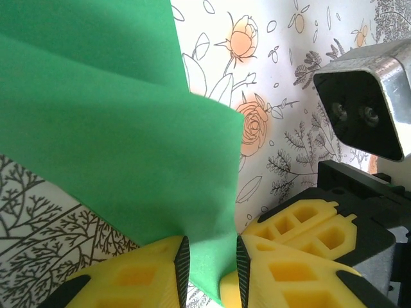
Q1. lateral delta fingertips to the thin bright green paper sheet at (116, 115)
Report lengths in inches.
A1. It's 1.1 in to the left.

